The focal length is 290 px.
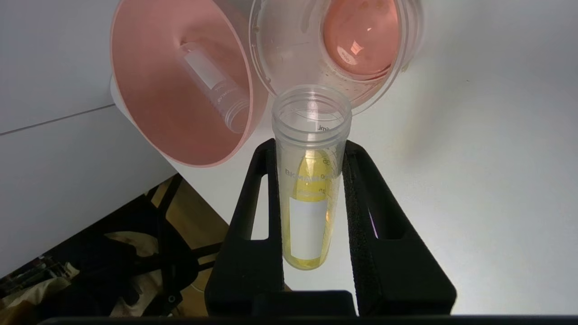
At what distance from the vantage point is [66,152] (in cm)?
41.6

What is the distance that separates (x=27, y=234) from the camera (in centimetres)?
49.4

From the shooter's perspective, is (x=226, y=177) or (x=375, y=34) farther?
(x=226, y=177)

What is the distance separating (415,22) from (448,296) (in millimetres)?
204

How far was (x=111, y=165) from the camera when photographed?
546 millimetres

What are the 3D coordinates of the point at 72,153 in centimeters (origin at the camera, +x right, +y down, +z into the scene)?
(-31.8, -1.0, 42.9)

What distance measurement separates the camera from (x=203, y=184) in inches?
15.35

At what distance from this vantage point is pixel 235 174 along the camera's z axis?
35.7 cm

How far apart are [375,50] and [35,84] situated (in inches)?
13.33

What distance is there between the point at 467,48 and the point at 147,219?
1.099 m

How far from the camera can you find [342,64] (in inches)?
9.63

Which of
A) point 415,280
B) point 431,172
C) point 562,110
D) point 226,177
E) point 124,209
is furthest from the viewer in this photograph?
point 124,209

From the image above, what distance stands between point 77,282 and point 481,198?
939 mm

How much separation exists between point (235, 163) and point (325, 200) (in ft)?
0.771

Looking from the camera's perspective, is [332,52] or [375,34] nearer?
[375,34]

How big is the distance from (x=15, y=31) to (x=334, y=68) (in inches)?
10.87

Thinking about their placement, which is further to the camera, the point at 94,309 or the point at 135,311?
the point at 135,311

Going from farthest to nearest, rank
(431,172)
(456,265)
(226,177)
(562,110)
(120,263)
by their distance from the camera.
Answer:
1. (120,263)
2. (226,177)
3. (456,265)
4. (431,172)
5. (562,110)

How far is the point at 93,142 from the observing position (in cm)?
45.0

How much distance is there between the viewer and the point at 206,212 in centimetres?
170.1

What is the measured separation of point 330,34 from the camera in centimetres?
23.9

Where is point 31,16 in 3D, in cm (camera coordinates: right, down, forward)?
(-22.0, -12.4, 25.0)

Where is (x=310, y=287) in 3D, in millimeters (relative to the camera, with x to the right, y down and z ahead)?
(32, 166, 378)
